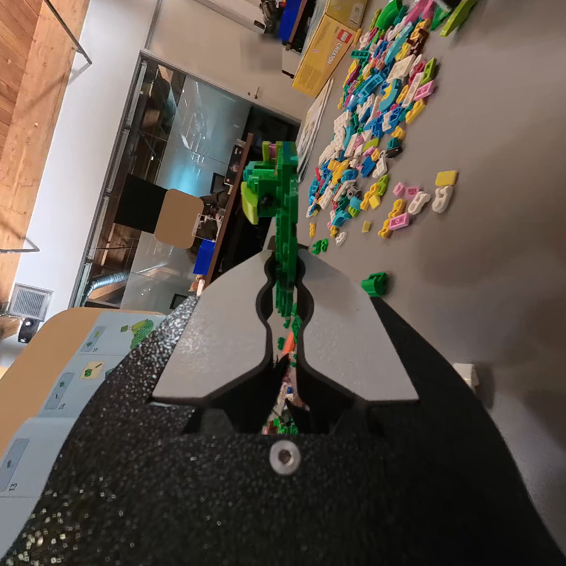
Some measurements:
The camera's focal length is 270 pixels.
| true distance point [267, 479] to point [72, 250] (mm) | 4364 |
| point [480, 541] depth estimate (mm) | 42 |
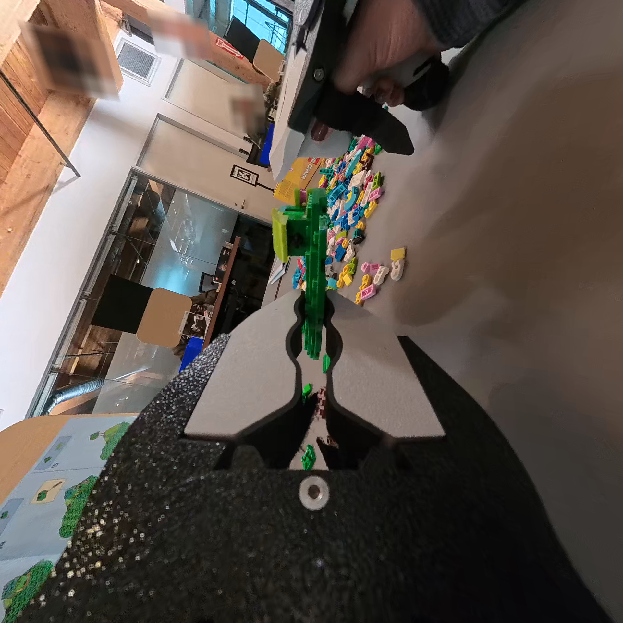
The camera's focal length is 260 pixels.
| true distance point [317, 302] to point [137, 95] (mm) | 5358 |
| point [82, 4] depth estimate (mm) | 2698 |
